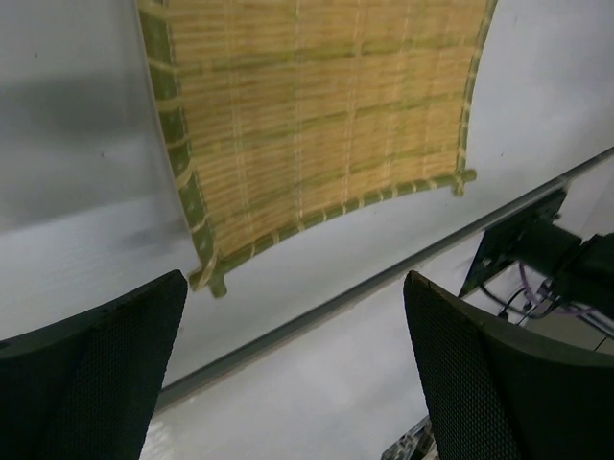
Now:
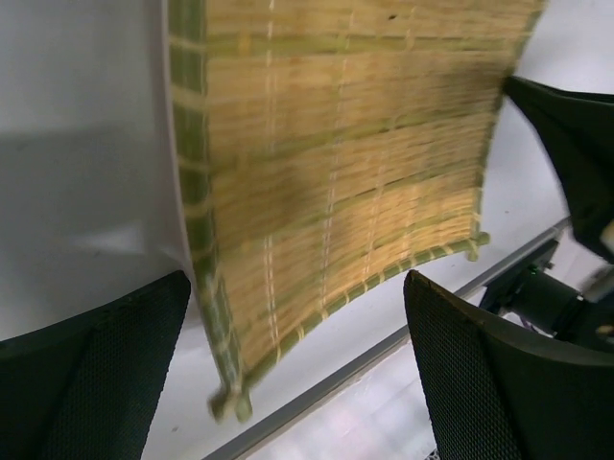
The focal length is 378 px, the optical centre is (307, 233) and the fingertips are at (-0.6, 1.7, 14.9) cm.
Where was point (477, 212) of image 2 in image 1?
[462, 148]
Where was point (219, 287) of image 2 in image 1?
[192, 177]
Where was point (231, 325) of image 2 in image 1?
[206, 214]
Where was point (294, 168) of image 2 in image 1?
[257, 81]
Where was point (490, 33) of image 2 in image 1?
out of view
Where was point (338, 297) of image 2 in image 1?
[315, 213]
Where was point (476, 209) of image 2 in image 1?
[461, 145]
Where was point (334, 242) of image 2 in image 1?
[307, 158]
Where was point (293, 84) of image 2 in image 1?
[249, 4]
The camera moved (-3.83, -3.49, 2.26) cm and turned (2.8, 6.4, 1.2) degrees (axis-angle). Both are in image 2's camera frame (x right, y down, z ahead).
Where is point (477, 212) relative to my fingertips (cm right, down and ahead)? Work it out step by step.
In image 1: (462, 148)
Lens distortion: small
Corrected for the turn = (462, 148) rotated by (-2.8, -6.4, -1.2) degrees = (412, 167)
Parallax in x = 412 - 477 = -65 px
Pixels from centre = 412 - 307 = 105 px
Depth = (focal length · move right - pixels from centre · move ahead) / parallax = (378 · (-3.83) - 105 · 2.26) / (-65) = (-1447.74 - 237.3) / (-65) = -1685.04 / (-65) = 25.9 cm
Right of the camera = (x - centre x) · depth / focal length = (477 - 307) · 25.9 / 378 = 11.6 cm
Down from the camera = (y - centre y) · depth / focal length = (212 - 233) · 25.9 / 378 = -1.4 cm
Offset = (right, down, depth) - fingertips = (11.6, -1.4, 25.9) - (-0.6, 1.7, 14.9) = (12.2, -3.1, 11.0) cm
Between the fingers? no
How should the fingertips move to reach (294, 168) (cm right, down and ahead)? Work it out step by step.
In image 1: (257, 81)
Lens distortion: small
Corrected for the turn = (257, 81) rotated by (-2.8, -6.4, -1.2) degrees = (212, 101)
Parallax in x = 212 - 294 = -82 px
Pixels from centre = 212 - 307 = -95 px
Depth = (focal length · move right - pixels from centre · move ahead) / parallax = (378 · (-3.83) - (-95) · 2.26) / (-82) = (-1447.74 - (-214.7)) / (-82) = -1233.04 / (-82) = 15.0 cm
Right of the camera = (x - centre x) · depth / focal length = (294 - 307) · 15.0 / 378 = -0.5 cm
Down from the camera = (y - centre y) · depth / focal length = (168 - 233) · 15.0 / 378 = -2.6 cm
Offset = (right, down, depth) - fingertips = (-0.5, -2.6, 15.0) - (-0.6, 1.7, 14.9) = (0.1, -4.3, 0.1) cm
Between the fingers? no
